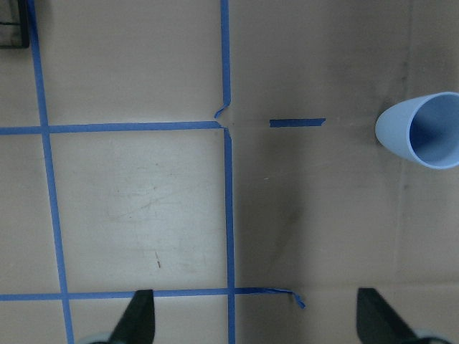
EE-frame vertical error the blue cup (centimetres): 8.6 up
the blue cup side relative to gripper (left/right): right
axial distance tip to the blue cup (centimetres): 28.3
